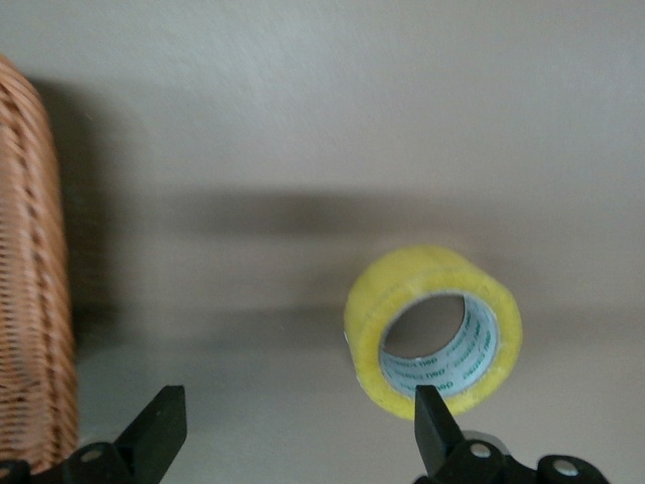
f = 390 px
**Would the tape be right of centre in a horizontally flipped copy of this image?
A) yes B) no**
B)

**I want to add a text label beside the tape on its side away from the gripper. Should it go to the right or left of the tape?
A) right B) left**
A)

**To centre the brown basket seen at column 23, row 148, which direction would be productive to pan, left or right?
A) right B) left**
B)

